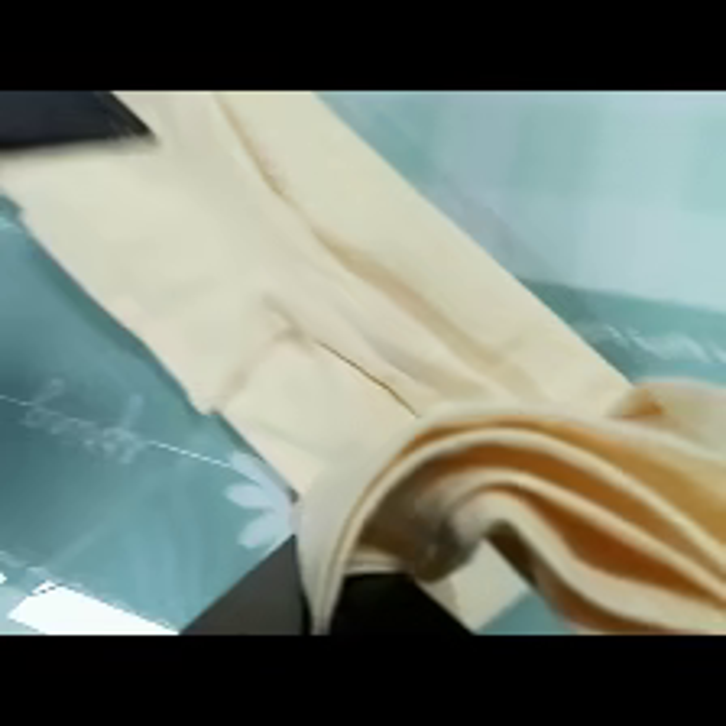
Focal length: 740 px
Find the depth of the spot at (384, 588).
15.1 cm

Give me the depth of the spot at (617, 244).
35.7 cm

Is the spot at (406, 163) at less than 30 cm from the camera?
No

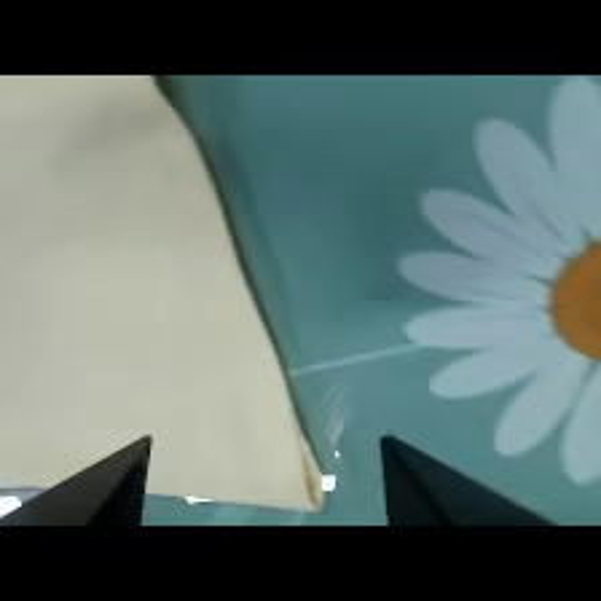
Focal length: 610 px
Find the depth of the spot at (28, 505).
14.0 cm

Give me the depth of the spot at (237, 232).
23.2 cm

Is the spot at (234, 317) at less than 20 cm from the camera?
No

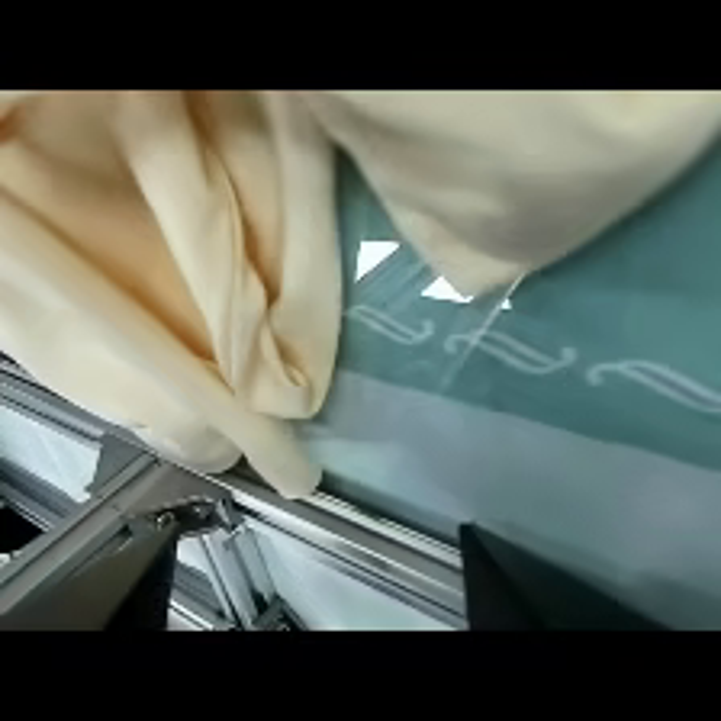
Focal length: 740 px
Find the depth of the spot at (471, 339).
16.2 cm

Give me the depth of the spot at (265, 214).
17.0 cm

Is the spot at (712, 336) at less than 6 cm from the camera?
No

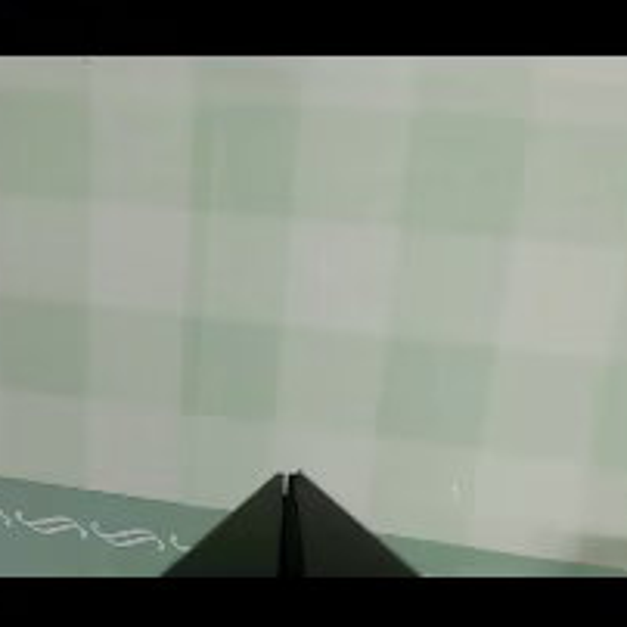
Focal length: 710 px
Find the depth of the spot at (485, 436).
28.4 cm

Give me the depth of the spot at (218, 442).
29.7 cm

Is the spot at (554, 184) at less than 52 cm from the camera?
Yes

